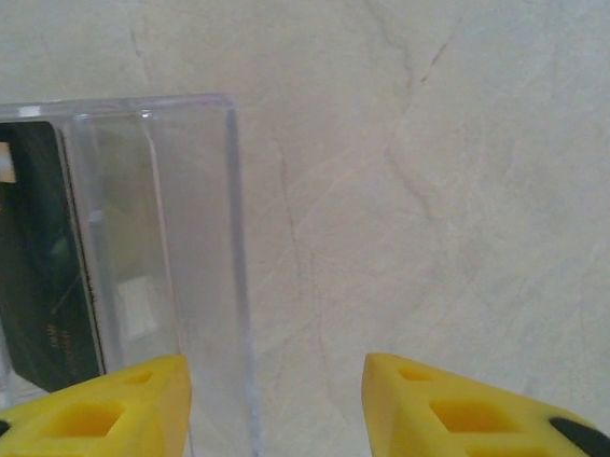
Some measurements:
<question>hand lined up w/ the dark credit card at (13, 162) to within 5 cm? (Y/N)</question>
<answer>N</answer>
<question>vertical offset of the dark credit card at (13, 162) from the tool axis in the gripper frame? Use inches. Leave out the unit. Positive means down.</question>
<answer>-1.4</answer>
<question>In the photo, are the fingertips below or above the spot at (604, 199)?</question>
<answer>below</answer>
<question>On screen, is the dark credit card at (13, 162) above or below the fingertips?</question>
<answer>above</answer>
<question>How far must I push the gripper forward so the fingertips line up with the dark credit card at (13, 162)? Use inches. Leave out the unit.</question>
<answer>1.5</answer>
